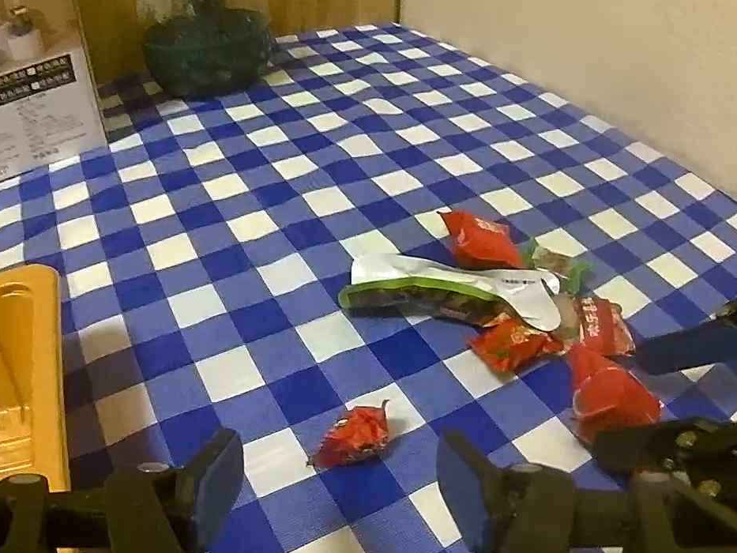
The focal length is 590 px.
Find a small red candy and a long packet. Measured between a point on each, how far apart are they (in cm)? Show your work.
Small red candy: pixel (355, 434), depth ≈ 23.6 cm
Long packet: pixel (466, 285), depth ≈ 29.0 cm
Offset in the image plane ≈ 8.4 cm
Depth offset = 29.0 − 23.6 = 5.4 cm
Distance = √(offset in the image plane² + depth offset²) = √(8.4² + 5.4²) = 10.0 cm
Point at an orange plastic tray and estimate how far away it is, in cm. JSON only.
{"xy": [43, 351], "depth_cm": 21.4}
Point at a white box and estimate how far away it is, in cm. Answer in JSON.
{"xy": [11, 59], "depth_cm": 38.0}
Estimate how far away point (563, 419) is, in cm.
26.0
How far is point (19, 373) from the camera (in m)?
0.262
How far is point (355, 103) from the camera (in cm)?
51.3
